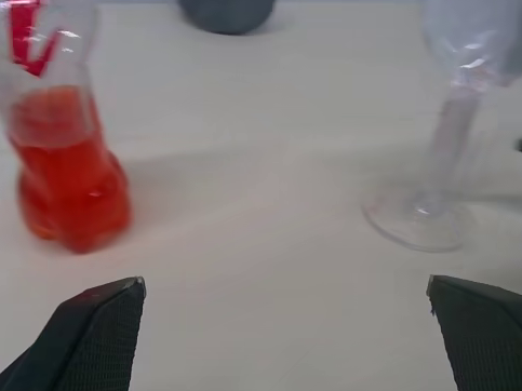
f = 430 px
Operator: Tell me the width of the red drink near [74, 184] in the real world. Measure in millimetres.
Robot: Probably around 50 millimetres.
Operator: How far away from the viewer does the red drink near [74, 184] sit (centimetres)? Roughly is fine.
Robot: The red drink near [74, 184] sits about 21 centimetres away.
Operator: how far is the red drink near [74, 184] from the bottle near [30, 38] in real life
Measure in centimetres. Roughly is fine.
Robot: ~7 centimetres
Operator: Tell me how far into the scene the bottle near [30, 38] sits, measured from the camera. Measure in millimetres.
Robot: Its depth is about 169 millimetres.
